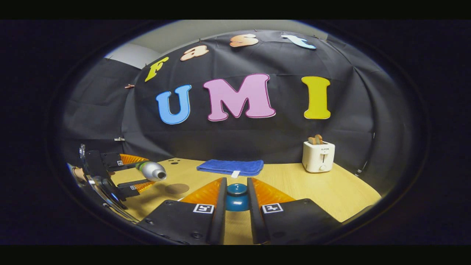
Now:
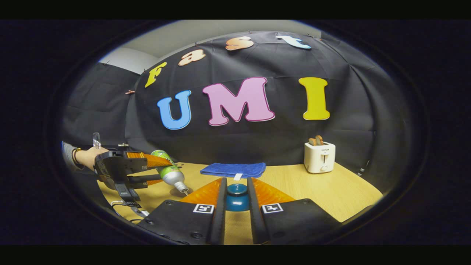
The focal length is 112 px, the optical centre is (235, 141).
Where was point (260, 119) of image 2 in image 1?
[261, 115]
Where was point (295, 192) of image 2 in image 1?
[294, 192]
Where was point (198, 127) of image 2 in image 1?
[197, 122]
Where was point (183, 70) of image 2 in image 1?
[184, 65]
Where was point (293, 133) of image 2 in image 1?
[292, 131]
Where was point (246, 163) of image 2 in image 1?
[244, 160]
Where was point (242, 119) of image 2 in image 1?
[242, 115]
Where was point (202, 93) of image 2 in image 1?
[203, 88]
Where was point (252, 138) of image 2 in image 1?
[251, 135]
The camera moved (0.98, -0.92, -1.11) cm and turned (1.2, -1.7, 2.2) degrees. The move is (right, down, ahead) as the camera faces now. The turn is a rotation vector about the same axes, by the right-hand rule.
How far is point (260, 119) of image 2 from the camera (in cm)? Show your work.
Match in image 1: (261, 115)
Lens distortion: small
Without the rotation = (261, 115) rotated by (-1.2, 1.7, -2.2) degrees = (263, 116)
Shift in x = 263 - 260 = 3 px, too small to triangulate
Depth ~ 50.6 cm
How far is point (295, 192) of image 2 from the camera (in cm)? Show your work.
Match in image 1: (294, 192)
Lens distortion: too large to triangulate
Depth ~ 28.8 cm
